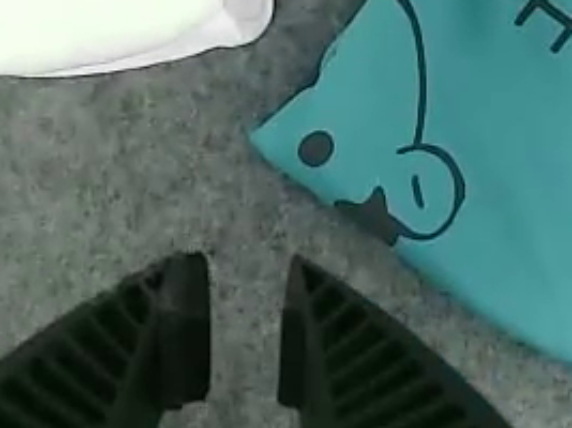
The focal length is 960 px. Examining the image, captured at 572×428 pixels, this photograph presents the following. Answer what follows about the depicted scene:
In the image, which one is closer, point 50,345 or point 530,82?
point 50,345

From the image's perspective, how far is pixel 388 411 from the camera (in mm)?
103

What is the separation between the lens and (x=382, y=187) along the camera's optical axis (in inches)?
11.06

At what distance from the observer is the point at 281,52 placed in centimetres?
28.9

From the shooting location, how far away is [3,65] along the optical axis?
267mm

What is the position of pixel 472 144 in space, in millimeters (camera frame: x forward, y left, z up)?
(287, -55, 21)

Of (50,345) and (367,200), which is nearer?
(50,345)

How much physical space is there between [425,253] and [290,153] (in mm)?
49

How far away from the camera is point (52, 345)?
0.112m

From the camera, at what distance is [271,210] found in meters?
0.293

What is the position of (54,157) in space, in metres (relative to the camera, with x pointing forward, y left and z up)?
(0.280, 0.067, 0.017)

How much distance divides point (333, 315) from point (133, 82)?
17.6 cm

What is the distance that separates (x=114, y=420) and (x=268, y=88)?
196 mm

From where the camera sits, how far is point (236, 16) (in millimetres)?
266

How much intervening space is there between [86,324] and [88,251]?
6.73 inches

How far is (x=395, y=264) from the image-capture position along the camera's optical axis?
30.3 cm

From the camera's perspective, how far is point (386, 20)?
27.6 cm

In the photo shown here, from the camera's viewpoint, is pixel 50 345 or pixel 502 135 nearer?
pixel 50 345

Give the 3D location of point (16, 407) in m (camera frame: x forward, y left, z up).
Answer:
(0.102, 0.028, -0.020)

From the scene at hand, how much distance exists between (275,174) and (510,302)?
0.079 metres

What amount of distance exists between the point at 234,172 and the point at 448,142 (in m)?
0.064
